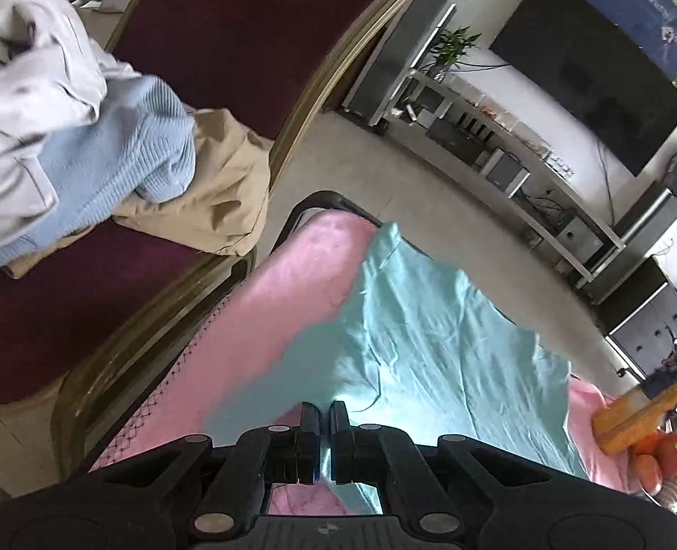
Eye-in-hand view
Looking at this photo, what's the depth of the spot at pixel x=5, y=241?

16.4 cm

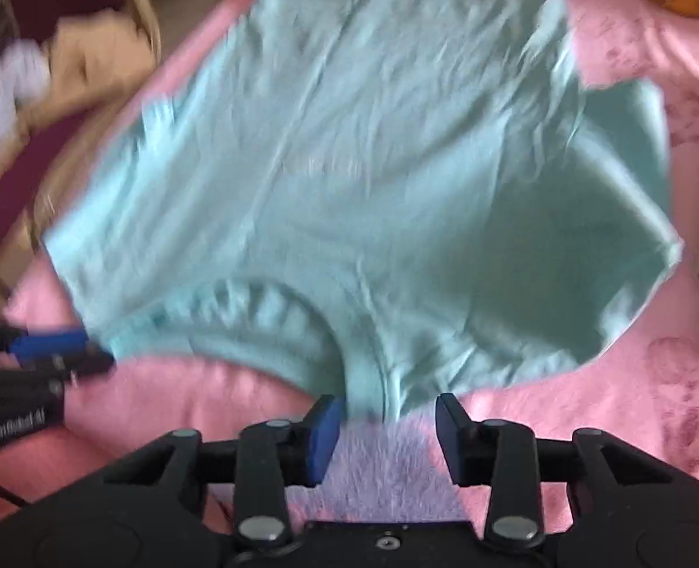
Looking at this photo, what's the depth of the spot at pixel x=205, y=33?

49.2 cm

